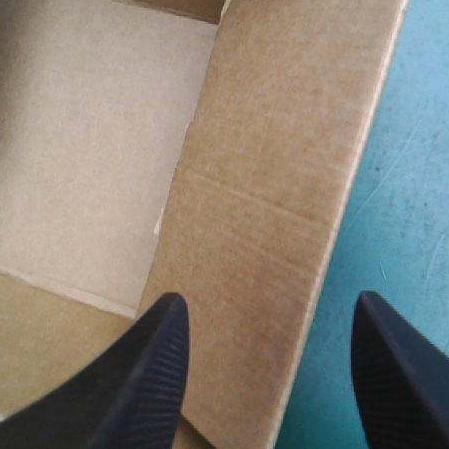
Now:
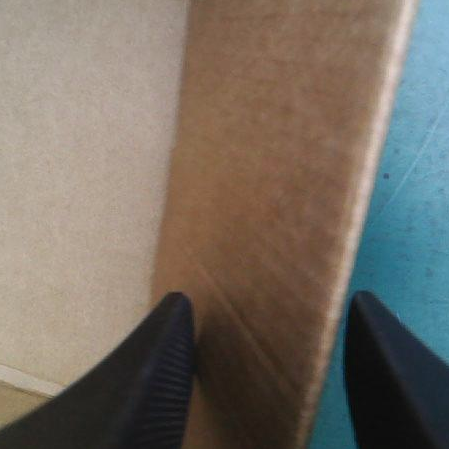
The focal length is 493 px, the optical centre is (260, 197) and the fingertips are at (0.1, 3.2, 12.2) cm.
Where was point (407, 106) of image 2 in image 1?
[393, 124]
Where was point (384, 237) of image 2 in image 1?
[373, 210]
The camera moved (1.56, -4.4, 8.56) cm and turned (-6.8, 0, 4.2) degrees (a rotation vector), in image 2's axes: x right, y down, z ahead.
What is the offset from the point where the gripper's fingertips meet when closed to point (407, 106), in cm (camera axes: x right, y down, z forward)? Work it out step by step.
In image 1: (393, 124)
Lens distortion: small
With the camera's turn undone = (393, 124) rotated by (6.8, 0, -4.2) degrees = (388, 53)
Parallax in y = 53 - 106 = -53 px
Pixels from centre = 53 - 197 = -144 px
Depth = (focal length * move down - pixels from centre * move ahead) / parallax = (493 * (-4.4) - (-144) * 8.56) / (-53) = (-2169.2 - (-1232.64)) / (-53) = -936.56 / (-53) = 17.7 cm
Right of the camera = (x - centre x) * depth / focal length = (407 - 260) * 17.7 / 493 = 5.3 cm
Down from the camera = (y - centre y) * depth / focal length = (106 - 197) * 17.7 / 493 = -3.3 cm
From the fingertips = (right, down, depth) - fingertips = (5.3, -3.3, 17.7) - (0.1, 3.2, 12.2) = (5.2, -6.5, 5.5) cm
Between the fingers? no
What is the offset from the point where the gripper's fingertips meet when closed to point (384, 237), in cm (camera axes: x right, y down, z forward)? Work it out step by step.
In image 1: (373, 210)
Lens distortion: small
With the camera's turn undone = (373, 210) rotated by (6.8, 0, -4.2) degrees = (372, 143)
Parallax in y = 143 - 237 = -94 px
Pixels from centre = 143 - 197 = -54 px
Depth = (focal length * move down - pixels from centre * move ahead) / parallax = (493 * (-4.4) - (-54) * 8.56) / (-94) = (-2169.2 - (-462.24)) / (-94) = -1706.96 / (-94) = 18.2 cm
Right of the camera = (x - centre x) * depth / focal length = (384 - 260) * 18.2 / 493 = 4.6 cm
Down from the camera = (y - centre y) * depth / focal length = (237 - 197) * 18.2 / 493 = 1.5 cm
From the fingertips = (right, down, depth) - fingertips = (4.6, 1.5, 18.2) - (0.1, 3.2, 12.2) = (4.5, -1.7, 6.0) cm
Between the fingers? no
